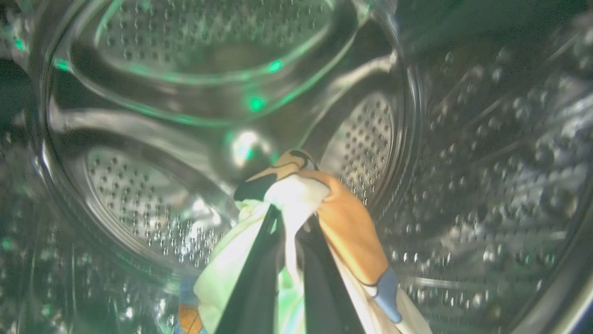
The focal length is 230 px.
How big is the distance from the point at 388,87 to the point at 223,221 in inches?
11.73

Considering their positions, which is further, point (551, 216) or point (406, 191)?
point (406, 191)

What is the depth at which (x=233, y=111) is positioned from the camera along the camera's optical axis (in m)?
0.282

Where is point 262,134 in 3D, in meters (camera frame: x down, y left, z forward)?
(-0.058, 0.044, 0.293)

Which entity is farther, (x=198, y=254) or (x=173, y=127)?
(x=198, y=254)

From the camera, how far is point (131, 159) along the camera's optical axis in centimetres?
28.5

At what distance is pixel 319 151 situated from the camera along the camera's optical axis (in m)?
0.325

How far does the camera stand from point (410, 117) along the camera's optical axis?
321 mm

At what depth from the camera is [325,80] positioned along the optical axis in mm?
282

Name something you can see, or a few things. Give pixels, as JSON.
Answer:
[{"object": "orange-and-white garment", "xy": [345, 228]}]

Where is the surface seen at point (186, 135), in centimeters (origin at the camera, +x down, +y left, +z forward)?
(-5.5, 13.8, 28.3)

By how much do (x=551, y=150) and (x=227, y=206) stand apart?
377mm

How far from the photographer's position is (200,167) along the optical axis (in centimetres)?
29.6

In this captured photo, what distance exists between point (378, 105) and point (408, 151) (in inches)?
3.20

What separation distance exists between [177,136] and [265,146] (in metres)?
0.109

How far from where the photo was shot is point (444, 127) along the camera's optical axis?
0.989ft

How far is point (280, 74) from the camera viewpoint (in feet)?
0.904
